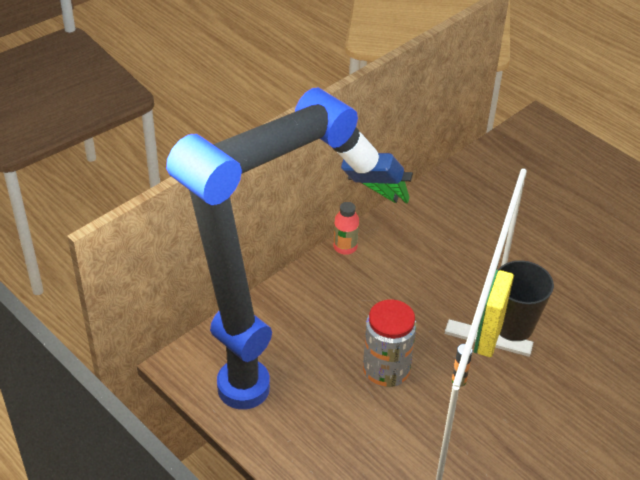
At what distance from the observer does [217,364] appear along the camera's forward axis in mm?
1973

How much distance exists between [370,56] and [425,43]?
0.609 meters

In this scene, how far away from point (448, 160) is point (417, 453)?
2.491 feet

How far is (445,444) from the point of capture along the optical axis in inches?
59.67

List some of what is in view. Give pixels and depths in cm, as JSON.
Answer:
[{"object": "bottle", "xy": [346, 229], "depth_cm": 212.3}, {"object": "sponge", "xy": [493, 314], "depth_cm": 157.3}]

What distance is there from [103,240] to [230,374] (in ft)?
1.063

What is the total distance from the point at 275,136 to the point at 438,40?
0.841 metres

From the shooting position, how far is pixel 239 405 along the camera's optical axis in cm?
189.2

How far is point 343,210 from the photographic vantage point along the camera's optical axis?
82.91 inches

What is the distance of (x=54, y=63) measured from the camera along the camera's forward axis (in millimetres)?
2837

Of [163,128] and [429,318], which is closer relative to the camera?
[429,318]

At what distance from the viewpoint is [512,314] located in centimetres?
167.3

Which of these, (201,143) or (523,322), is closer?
(201,143)

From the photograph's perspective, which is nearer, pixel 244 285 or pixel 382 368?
pixel 244 285

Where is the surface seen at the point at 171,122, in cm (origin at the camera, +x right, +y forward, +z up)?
(-46.1, 339.9, 36.4)

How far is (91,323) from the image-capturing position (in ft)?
6.624

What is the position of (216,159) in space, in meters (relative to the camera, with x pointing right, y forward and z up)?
(-0.139, 1.475, 0.108)

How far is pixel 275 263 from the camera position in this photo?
2.361m
